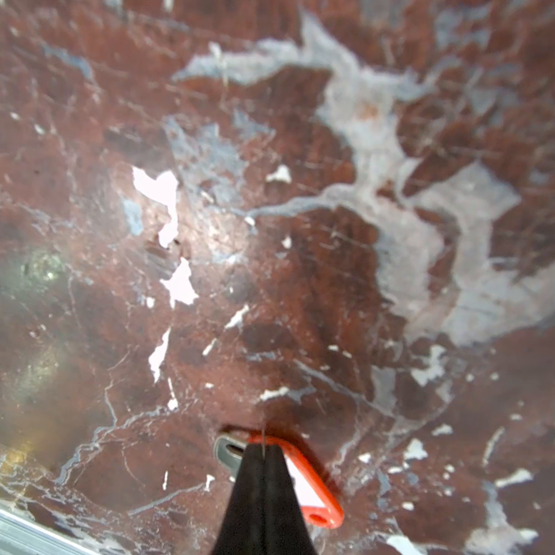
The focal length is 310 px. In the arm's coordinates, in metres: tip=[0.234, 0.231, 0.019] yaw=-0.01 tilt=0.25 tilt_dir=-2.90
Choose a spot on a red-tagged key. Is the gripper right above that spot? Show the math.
Red-tagged key: pixel (309, 487)
Where the gripper would land: (263, 426)
Gap right in the picture ≈ 0.017 m
Gap up in the picture ≈ -0.023 m
Picture right, in the arm's axes = (cos(yaw), sin(yaw)) = (cos(-0.01), sin(-0.01)) = (1.000, -0.010)
Picture up, in the arm's axes = (-sin(yaw), cos(yaw)) = (0.010, 1.000)
Move = gap right * picture right + gap up * picture up = 0.017 * (1.000, -0.010) + (-0.023) * (0.010, 1.000) = (0.017, -0.023) m
Target = tip + move = (0.234, 0.231) + (0.017, -0.023) = (0.251, 0.208) m
Length of the move = sqrt(0.017^2 + (-0.023)^2) = 0.029 m
Lined up (within 0.02 m)? 0.029 >= 0.02, so no
